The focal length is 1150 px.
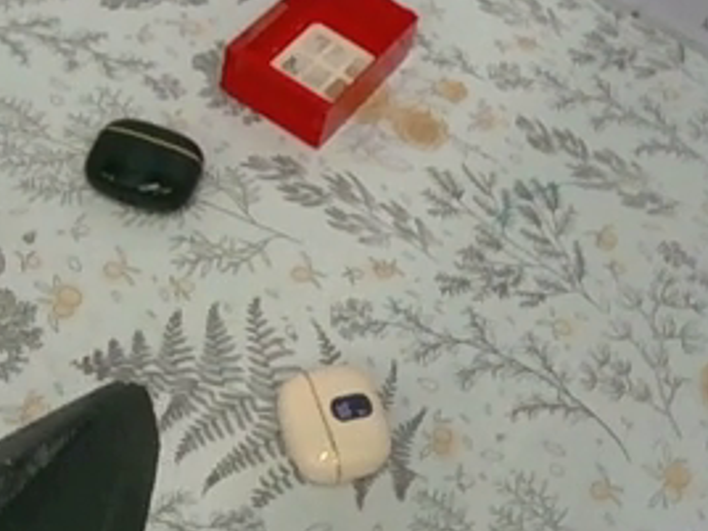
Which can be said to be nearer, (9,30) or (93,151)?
(93,151)

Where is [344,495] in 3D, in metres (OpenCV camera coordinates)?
(-0.003, 0.101, 0.506)

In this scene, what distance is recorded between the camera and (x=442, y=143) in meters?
0.64

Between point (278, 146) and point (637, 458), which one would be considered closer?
point (637, 458)

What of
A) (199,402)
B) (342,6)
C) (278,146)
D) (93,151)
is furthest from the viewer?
(342,6)

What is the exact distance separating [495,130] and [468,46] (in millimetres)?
66

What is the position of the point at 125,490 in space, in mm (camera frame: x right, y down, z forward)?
(-27, 27, 140)

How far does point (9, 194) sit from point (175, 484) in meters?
0.17

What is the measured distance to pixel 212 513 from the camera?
490 mm

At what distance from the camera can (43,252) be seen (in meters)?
0.55

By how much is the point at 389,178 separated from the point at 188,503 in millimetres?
210

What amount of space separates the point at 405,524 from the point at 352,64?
0.27 meters

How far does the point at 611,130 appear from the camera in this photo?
2.188ft

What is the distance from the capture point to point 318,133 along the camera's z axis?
608mm

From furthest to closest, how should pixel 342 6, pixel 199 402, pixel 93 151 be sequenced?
pixel 342 6 > pixel 93 151 > pixel 199 402

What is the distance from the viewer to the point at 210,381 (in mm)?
526

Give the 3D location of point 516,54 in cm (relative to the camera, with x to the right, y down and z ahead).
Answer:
(10.0, -12.8, 68.9)

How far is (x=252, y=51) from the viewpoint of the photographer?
2.036ft

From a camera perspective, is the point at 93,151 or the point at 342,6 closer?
the point at 93,151

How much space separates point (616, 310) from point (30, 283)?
0.29 m

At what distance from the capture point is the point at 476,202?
0.62 m

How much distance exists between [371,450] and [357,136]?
0.20m

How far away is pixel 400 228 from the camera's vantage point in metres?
0.60
